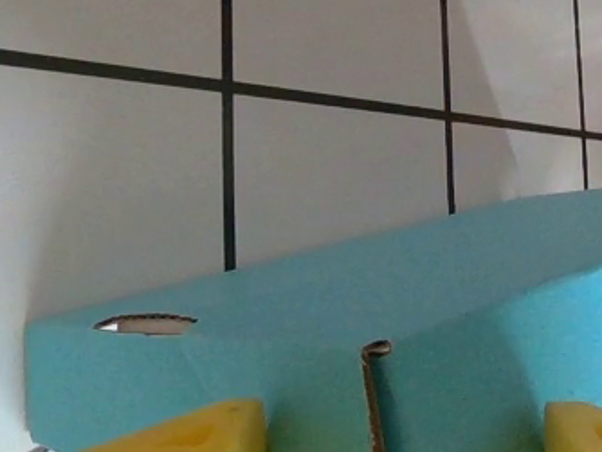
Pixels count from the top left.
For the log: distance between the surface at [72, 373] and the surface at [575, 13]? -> Best guess: 29.2 centimetres.
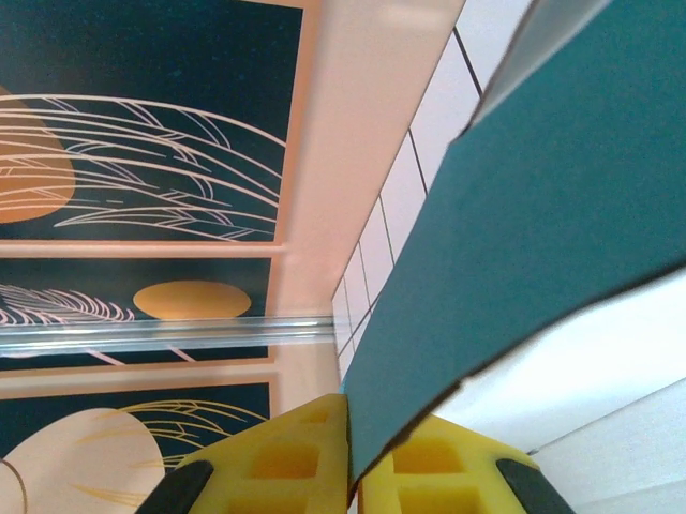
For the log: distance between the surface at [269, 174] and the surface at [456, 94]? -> Best guess: 20.4 centimetres.
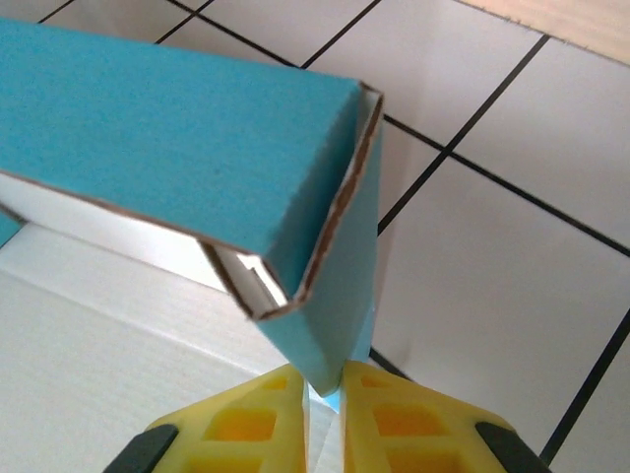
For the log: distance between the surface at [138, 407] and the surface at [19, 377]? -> Best guess: 6.1 centimetres.
